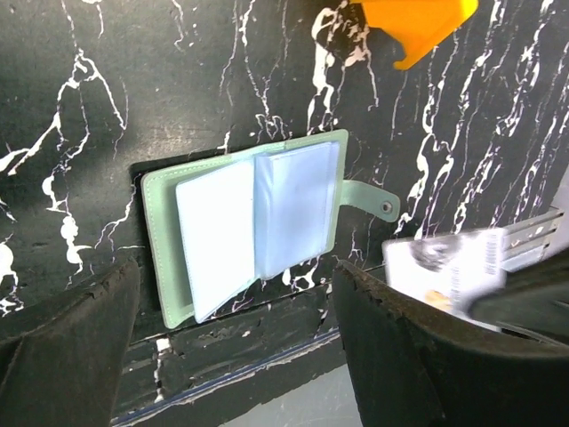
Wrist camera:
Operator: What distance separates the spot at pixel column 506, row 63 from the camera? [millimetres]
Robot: Approximately 399 mm
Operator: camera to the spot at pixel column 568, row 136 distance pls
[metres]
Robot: Approximately 0.575 m
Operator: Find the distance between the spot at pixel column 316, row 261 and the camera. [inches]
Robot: Approximately 13.1 in
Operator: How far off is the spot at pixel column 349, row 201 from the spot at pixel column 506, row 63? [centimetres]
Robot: Approximately 22.6 cm
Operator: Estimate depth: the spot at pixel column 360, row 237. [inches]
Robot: Approximately 14.2 in
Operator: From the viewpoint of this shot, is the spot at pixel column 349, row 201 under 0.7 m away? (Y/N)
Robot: Y
